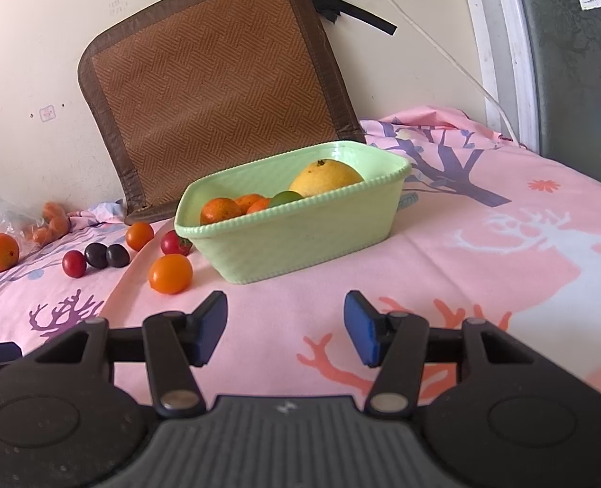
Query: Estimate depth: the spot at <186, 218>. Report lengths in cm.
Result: approximately 26.3 cm
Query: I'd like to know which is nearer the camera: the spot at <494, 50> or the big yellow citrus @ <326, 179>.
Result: the big yellow citrus @ <326, 179>
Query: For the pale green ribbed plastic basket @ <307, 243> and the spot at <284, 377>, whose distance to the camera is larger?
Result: the pale green ribbed plastic basket @ <307, 243>
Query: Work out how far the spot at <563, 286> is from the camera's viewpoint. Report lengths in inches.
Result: approximately 6.3 in
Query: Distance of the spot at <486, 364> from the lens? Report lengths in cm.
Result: approximately 6.7 cm
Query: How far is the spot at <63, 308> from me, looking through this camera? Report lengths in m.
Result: approximately 0.266 m
